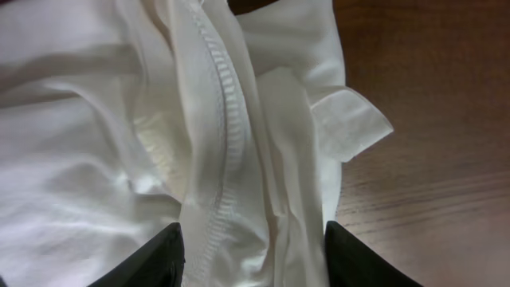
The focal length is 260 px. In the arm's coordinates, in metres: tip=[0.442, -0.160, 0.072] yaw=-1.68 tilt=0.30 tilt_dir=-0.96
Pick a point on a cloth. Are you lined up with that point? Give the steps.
Cloth: pixel (117, 94)
Spot straight below the gripper: (227, 166)
Offset right in the picture ≈ -0.060 m
Offset up in the picture ≈ 0.047 m
Picture right, in the arm's axes = (cos(yaw), sin(yaw)) = (cos(-1.68), sin(-1.68)) = (-0.109, -0.994)
Picture up, in the arm's axes = (-sin(yaw), cos(yaw)) = (0.994, -0.109)
Move = offset right × picture right + offset up × picture up = -0.060 × (-0.109, -0.994) + 0.047 × (0.994, -0.109) = (0.053, 0.055) m
Target = tip + move = (0.442, -0.160) + (0.053, 0.055) = (0.495, -0.105) m
Distance to move = √(0.053² + 0.055²) = 0.076 m
Lined up (within 0.02 m)? 0.076 ≥ 0.02, so no
